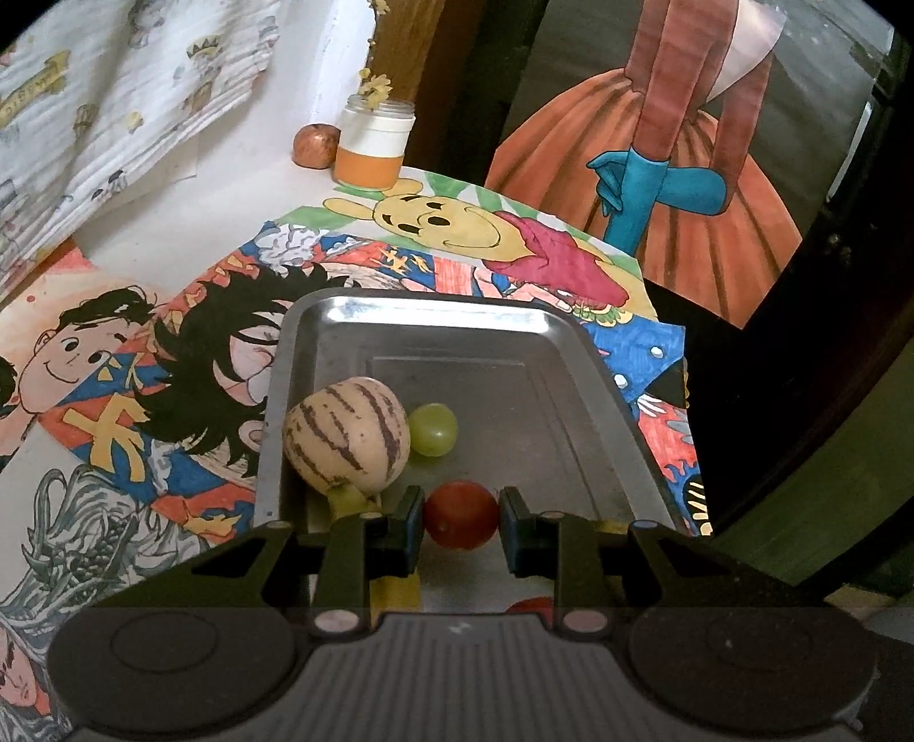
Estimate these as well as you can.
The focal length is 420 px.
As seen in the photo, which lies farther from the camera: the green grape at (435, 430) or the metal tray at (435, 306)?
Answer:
the metal tray
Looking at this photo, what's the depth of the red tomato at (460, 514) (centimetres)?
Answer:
approximately 13.6 cm
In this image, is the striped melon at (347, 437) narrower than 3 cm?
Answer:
no
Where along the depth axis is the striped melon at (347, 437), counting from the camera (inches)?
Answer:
approximately 6.0 in
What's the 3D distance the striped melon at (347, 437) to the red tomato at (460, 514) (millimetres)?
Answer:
approximately 51 mm
